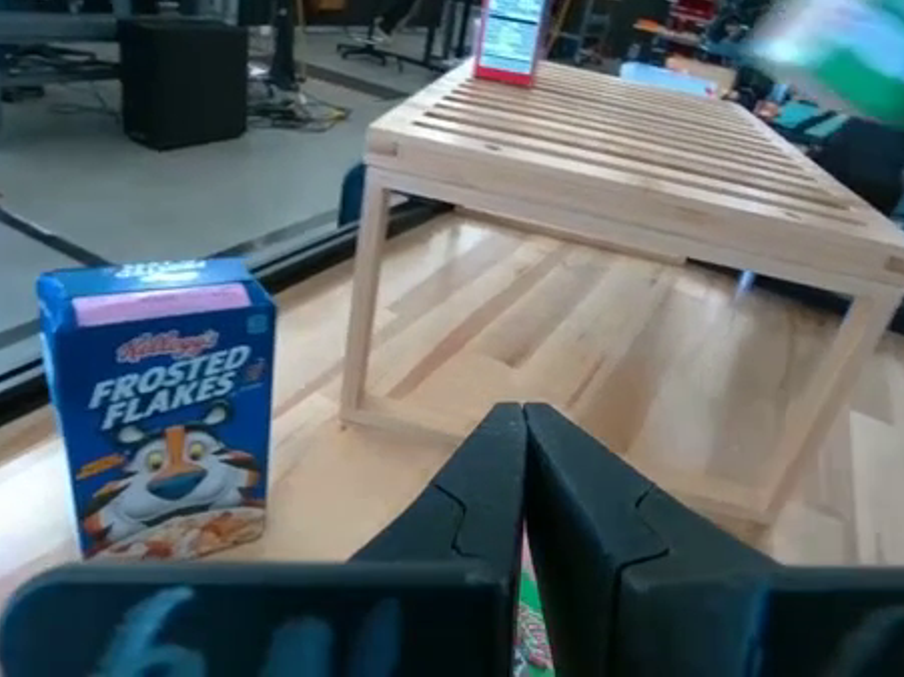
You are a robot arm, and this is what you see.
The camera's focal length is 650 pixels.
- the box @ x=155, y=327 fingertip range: 6 in
